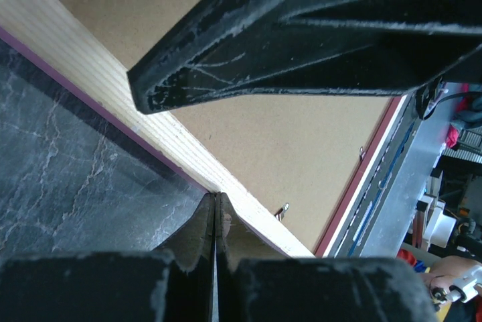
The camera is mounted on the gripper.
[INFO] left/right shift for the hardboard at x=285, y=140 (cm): right by 5
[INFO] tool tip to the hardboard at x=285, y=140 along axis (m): 0.06
